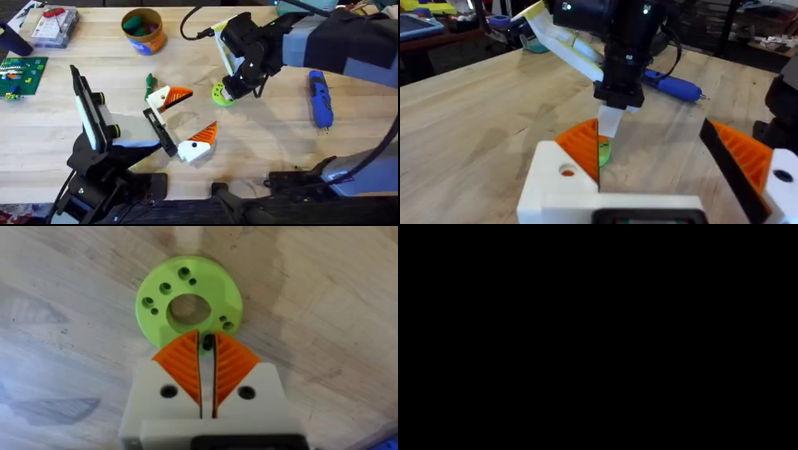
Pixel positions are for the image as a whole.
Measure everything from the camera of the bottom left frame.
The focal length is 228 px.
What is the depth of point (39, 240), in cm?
17.9
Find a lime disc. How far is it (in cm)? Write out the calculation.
Location: (161, 300)
Edges: (134, 307), (239, 291)
Span in the image = √((239 - 134)² + (307 - 291)²) = 106 px
True span ≈ 8.6 cm
Depth = focal length · true span / span in the image = 228 · 8.6 / 106 = 18.5 cm
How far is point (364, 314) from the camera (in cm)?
21.0
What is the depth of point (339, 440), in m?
0.30
